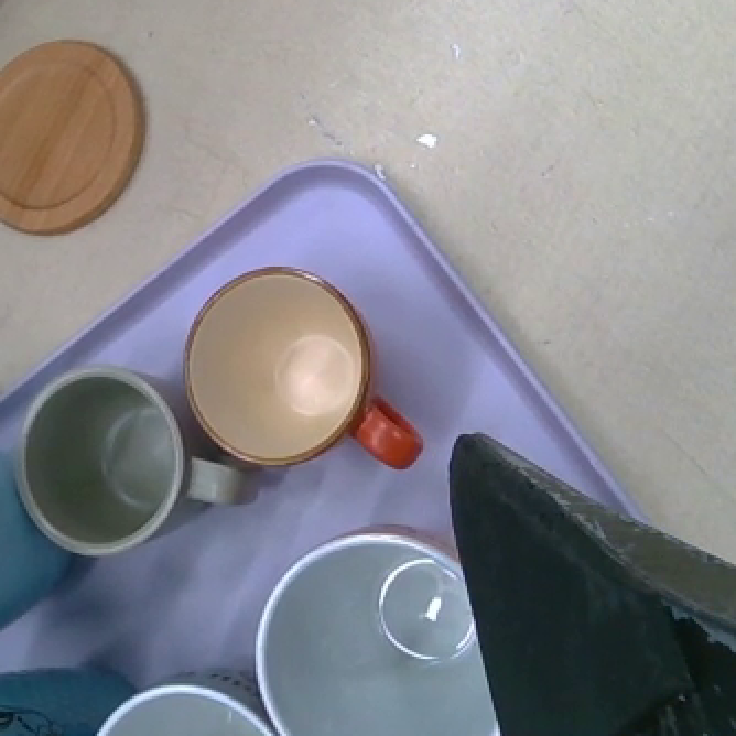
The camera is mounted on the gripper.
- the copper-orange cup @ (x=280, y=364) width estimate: 61 millimeters.
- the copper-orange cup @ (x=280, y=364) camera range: 327 millimeters.
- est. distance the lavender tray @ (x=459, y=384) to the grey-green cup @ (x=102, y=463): 144 millimeters.
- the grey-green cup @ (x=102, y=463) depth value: 346 millimeters.
